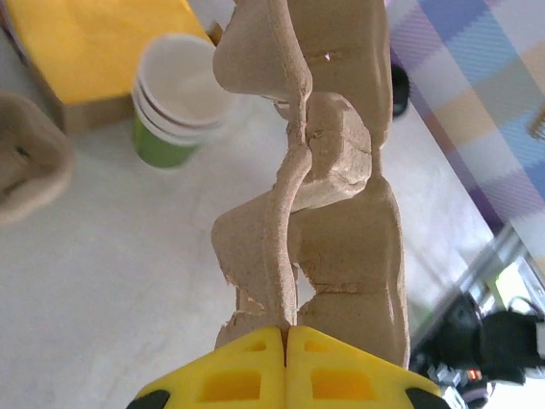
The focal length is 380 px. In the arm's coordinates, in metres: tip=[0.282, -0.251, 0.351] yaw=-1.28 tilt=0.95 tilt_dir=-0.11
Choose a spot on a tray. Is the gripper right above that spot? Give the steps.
Tray: pixel (335, 166)
Where the gripper would land: (123, 358)
Offset right in the picture ≈ 0.020 m
Offset up in the picture ≈ 0.055 m
Picture right, in the arm's axes = (cos(yaw), sin(yaw)) = (cos(-1.28), sin(-1.28)) = (0.287, -0.958)
Picture up, in the arm's axes = (-sin(yaw), cos(yaw)) = (0.958, 0.287)
Move = offset right * picture right + offset up * picture up = 0.020 * (0.287, -0.958) + 0.055 * (0.958, 0.287) = (0.058, -0.003) m
Goal = tip + move = (0.282, -0.251) + (0.058, -0.003) = (0.340, -0.254) m
Length of the move = sqrt(0.058^2 + (-0.003)^2) = 0.058 m
Lined up (within 0.02 m)? 0.058 >= 0.02, so no
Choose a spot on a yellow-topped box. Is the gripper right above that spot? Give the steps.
Yellow-topped box: pixel (95, 31)
Where the gripper would land: (123, 358)
Offset right in the picture ≈ -0.081 m
Offset up in the picture ≈ 0.331 m
Picture right, in the arm's axes = (cos(yaw), sin(yaw)) = (cos(-1.28), sin(-1.28)) = (0.287, -0.958)
Picture up, in the arm's axes = (-sin(yaw), cos(yaw)) = (0.958, 0.287)
Move = offset right * picture right + offset up * picture up = -0.081 * (0.287, -0.958) + 0.331 * (0.958, 0.287) = (0.294, 0.173) m
Goal = tip + move = (0.282, -0.251) + (0.294, 0.173) = (0.576, -0.078) m
Length of the move = sqrt(0.294^2 + 0.173^2) = 0.341 m
Lined up (within 0.02 m)? 0.341 >= 0.02, so no
